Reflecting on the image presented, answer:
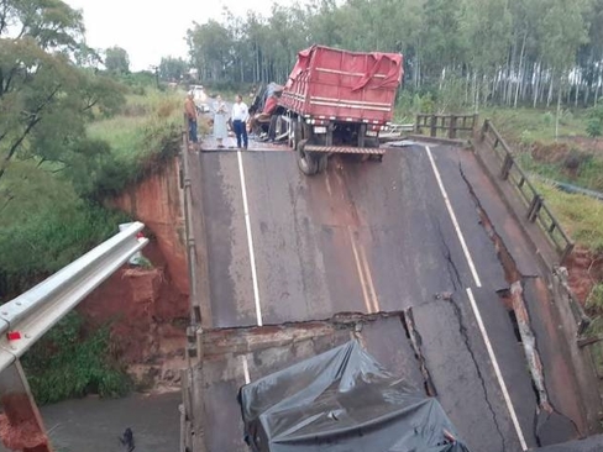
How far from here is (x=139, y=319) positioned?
1789cm

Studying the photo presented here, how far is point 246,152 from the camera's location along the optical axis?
11.6 metres

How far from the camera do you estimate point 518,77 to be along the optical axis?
46023mm

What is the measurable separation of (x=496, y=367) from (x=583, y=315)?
5.22 feet

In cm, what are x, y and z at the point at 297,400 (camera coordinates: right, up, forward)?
(-4, -183, 591)

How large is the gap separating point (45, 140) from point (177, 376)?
8.20 meters

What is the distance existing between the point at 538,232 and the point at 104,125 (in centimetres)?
2036

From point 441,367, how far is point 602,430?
2.53m

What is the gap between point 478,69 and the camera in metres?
39.9

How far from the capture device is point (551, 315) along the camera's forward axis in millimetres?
9527

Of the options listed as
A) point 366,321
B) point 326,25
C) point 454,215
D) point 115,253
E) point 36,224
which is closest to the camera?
point 115,253

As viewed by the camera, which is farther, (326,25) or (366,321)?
(326,25)

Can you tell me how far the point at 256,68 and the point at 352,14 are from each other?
67.0 ft

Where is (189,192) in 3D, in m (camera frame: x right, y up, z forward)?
(-1.99, 0.60, 10.13)

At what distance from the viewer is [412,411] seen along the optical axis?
18.4 ft

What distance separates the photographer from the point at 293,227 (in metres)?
10.4

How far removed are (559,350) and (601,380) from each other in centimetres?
84

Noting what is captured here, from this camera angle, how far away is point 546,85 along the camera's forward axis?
2090 inches

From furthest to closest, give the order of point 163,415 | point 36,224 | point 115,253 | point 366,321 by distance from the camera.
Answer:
1. point 36,224
2. point 163,415
3. point 366,321
4. point 115,253

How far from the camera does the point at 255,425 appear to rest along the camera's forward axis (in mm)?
5939

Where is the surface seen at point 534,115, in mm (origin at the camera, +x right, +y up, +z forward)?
(16474, 7822, 39413)

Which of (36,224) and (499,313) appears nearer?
(499,313)

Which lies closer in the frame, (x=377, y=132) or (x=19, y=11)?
(x=377, y=132)
